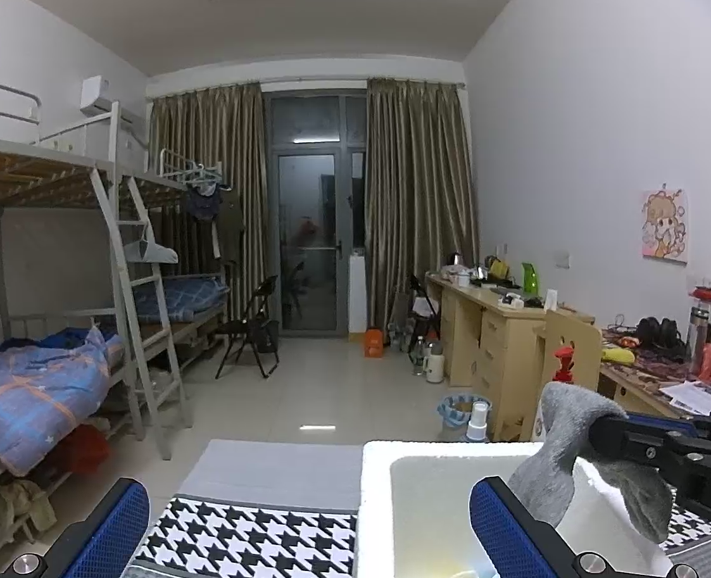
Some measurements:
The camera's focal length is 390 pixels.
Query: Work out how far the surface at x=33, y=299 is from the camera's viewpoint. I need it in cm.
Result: Maybe 200.0 cm.
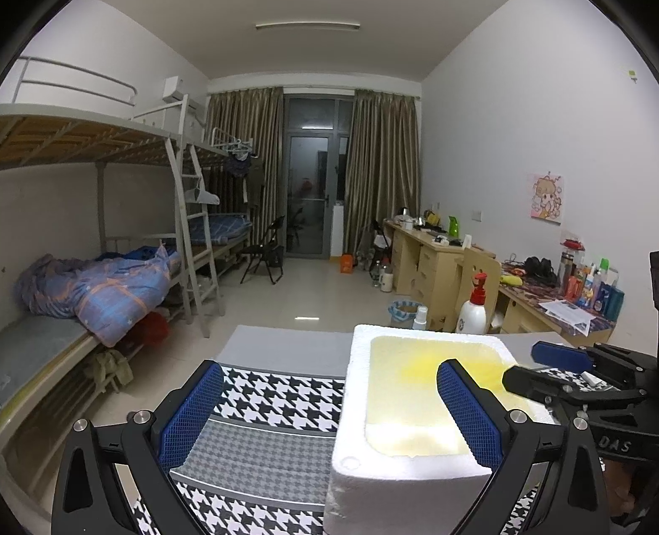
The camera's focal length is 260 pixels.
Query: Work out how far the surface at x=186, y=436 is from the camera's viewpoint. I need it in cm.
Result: Maybe 6.6 cm.
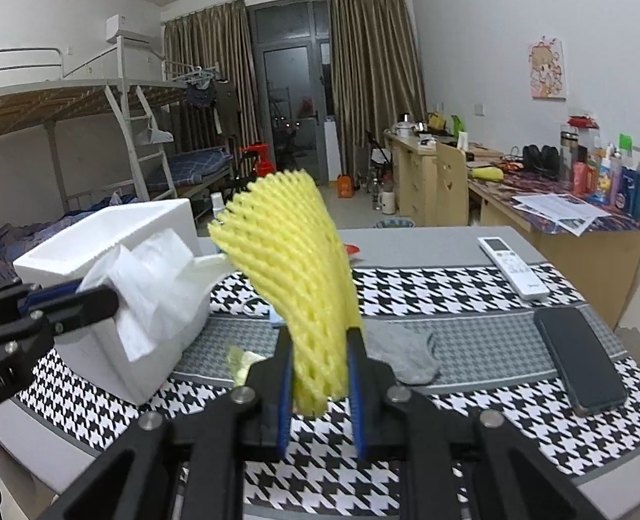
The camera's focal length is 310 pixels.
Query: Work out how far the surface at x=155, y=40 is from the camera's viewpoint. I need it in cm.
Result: Maybe 294.2 cm.
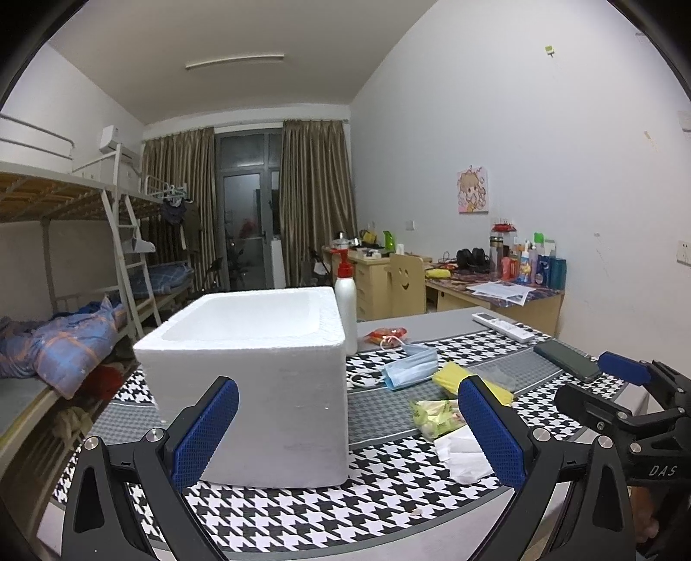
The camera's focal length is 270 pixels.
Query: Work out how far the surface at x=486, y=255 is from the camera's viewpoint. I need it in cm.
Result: Maybe 152.1 cm.
